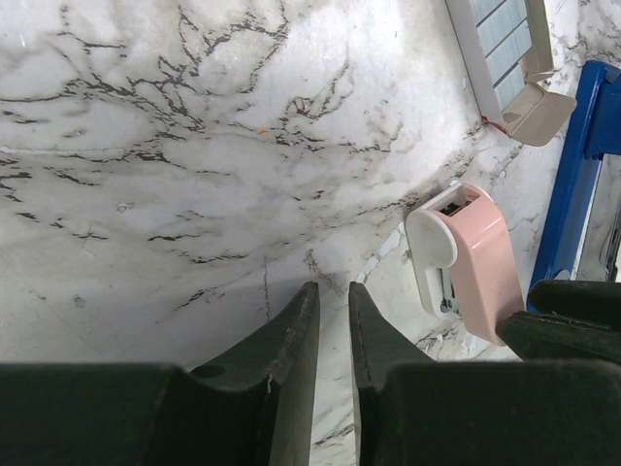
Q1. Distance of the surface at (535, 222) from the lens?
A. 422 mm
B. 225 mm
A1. B

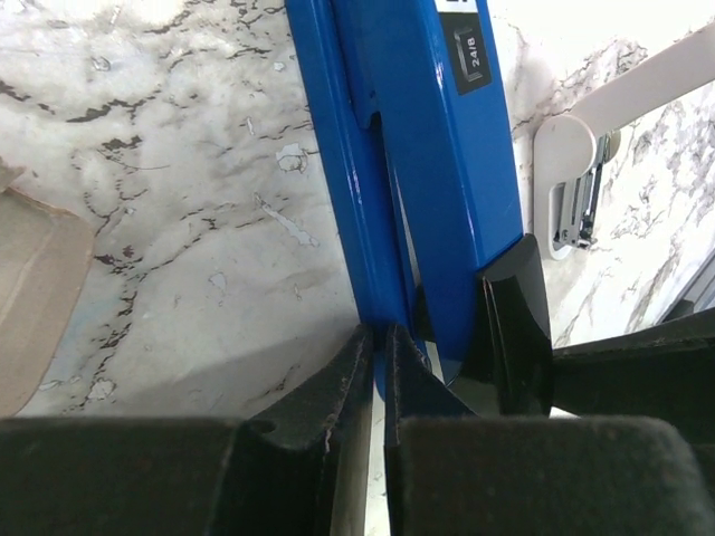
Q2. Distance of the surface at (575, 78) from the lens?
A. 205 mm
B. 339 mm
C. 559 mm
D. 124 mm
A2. A

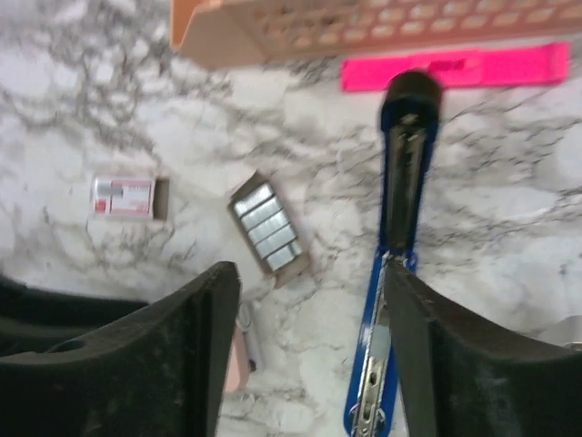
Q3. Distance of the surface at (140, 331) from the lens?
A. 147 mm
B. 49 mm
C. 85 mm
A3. C

